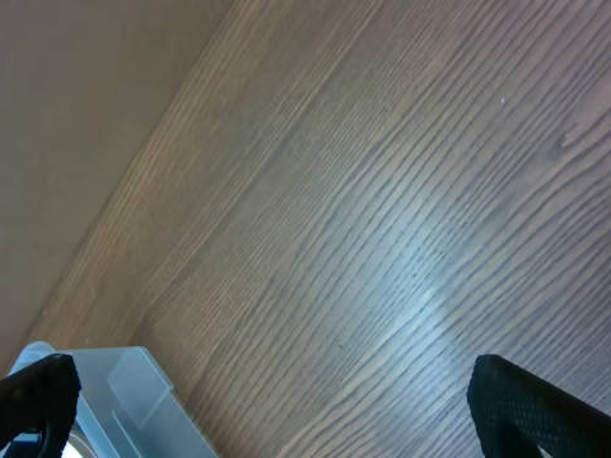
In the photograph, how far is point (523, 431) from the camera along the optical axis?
0.080 m

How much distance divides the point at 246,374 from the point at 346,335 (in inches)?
4.70

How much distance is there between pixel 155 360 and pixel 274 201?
0.239 m

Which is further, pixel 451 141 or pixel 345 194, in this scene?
pixel 345 194

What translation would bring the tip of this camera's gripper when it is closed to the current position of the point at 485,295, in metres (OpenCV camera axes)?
(0.154, 0.020, 0.253)

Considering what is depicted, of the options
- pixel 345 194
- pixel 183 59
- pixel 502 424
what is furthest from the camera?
pixel 183 59

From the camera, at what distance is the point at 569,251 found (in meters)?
0.329

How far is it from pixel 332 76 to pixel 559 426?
15.50 inches

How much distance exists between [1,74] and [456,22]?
413mm

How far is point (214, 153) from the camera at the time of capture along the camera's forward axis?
0.467 m

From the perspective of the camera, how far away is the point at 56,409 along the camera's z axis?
0.083 metres

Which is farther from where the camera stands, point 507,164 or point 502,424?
point 507,164

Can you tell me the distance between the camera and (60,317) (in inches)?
21.60

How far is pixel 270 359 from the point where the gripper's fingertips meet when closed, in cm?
33.9

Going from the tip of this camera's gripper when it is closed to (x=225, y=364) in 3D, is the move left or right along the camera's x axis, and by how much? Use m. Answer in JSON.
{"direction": "left", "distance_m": 0.077}

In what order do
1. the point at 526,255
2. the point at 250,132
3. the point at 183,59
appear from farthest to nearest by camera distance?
the point at 183,59, the point at 250,132, the point at 526,255

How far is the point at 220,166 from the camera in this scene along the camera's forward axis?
463 millimetres

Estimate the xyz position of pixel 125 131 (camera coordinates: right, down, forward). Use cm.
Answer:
(-22.0, -11.9, 48.5)

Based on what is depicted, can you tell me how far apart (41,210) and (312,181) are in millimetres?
329

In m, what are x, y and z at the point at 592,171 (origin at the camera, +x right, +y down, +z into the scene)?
(0.214, -0.043, 0.328)

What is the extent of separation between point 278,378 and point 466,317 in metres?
0.187

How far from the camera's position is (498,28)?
1.187 feet

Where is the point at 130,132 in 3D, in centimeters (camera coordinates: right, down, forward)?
(-21.7, -11.9, 49.1)

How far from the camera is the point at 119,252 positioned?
0.514 metres

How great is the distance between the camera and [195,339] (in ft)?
1.495

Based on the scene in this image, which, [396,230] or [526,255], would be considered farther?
[396,230]

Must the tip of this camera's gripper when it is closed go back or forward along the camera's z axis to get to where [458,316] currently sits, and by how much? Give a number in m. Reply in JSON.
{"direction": "forward", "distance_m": 0.260}
